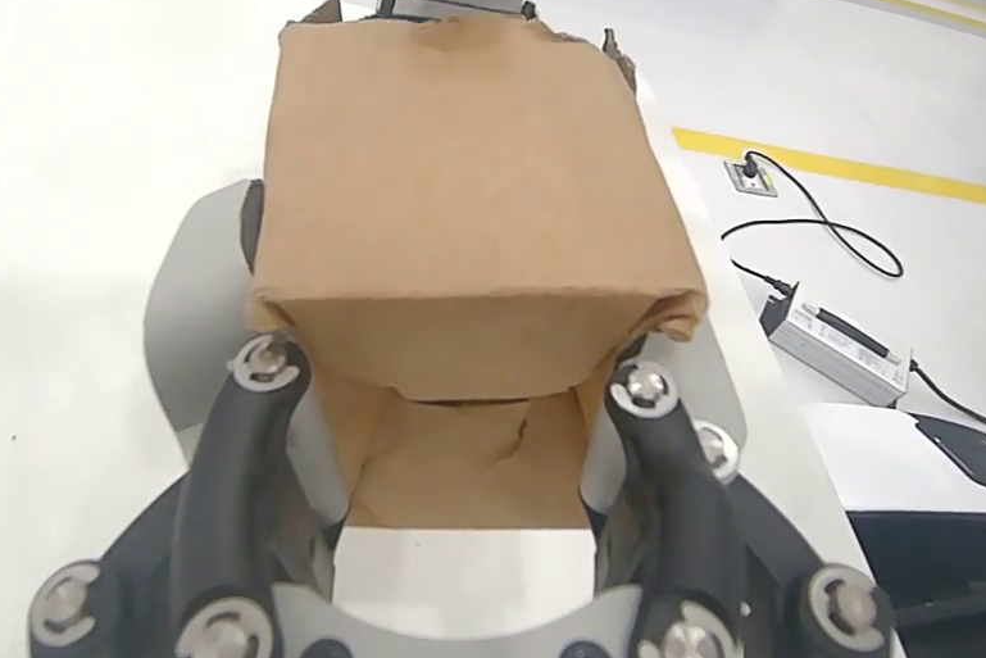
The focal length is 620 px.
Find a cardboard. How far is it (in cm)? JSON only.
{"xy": [475, 230], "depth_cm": 9.6}
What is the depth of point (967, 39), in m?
2.81
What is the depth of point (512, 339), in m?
0.10
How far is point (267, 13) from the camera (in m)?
0.49
